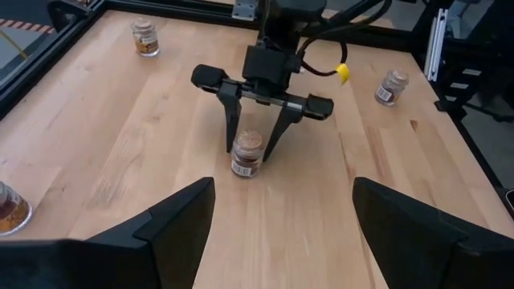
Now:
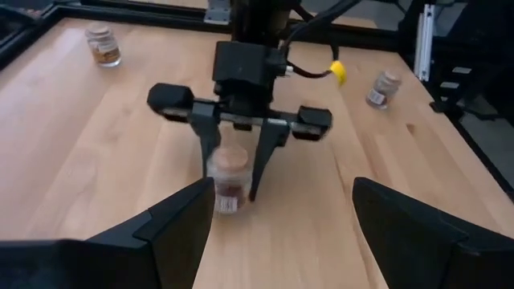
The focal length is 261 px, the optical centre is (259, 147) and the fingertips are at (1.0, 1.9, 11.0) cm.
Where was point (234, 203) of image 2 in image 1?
[249, 171]
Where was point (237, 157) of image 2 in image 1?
[254, 141]
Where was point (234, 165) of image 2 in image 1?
[252, 147]
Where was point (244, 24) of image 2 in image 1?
[272, 30]
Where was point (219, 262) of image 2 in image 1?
[242, 214]
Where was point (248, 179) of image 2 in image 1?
[261, 154]
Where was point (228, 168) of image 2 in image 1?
[247, 148]
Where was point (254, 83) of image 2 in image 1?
[274, 82]
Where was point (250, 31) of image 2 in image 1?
[274, 37]
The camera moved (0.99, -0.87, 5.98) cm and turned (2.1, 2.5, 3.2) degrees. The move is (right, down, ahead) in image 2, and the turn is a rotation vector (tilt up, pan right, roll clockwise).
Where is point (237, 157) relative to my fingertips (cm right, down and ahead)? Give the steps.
In image 1: (254, 141)
Lens distortion: small, but the shift is too small to rely on once the turn is undone
Depth by eye: about 22.2 cm
Right of the camera = (x - centre x) * depth / focal length = (237 - 259) * 22.2 / 261 = -1.9 cm
Down from the camera = (y - centre y) * depth / focal length = (157 - 147) * 22.2 / 261 = 0.9 cm
From the fingertips = (right, down, depth) - fingertips = (-1.9, 0.9, 22.2) - (1.0, 1.9, 11.0) = (-2.9, -1.0, 11.2) cm
Is that point where the fingertips would close? no
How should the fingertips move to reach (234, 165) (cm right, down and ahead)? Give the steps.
In image 1: (252, 147)
Lens distortion: small
Without the rotation = (252, 147) rotated by (-2.1, -2.5, -3.2) degrees = (241, 157)
Shift in y = 157 - 165 = -8 px, too small to triangulate
Depth by eye: about 21.6 cm
Right of the camera = (x - centre x) * depth / focal length = (234 - 259) * 21.6 / 261 = -2.1 cm
Down from the camera = (y - centre y) * depth / focal length = (165 - 147) * 21.6 / 261 = 1.5 cm
From the fingertips = (right, down, depth) - fingertips = (-2.1, 1.5, 21.6) - (1.0, 1.9, 11.0) = (-3.1, -0.4, 10.6) cm
Is that point where the fingertips would close? no
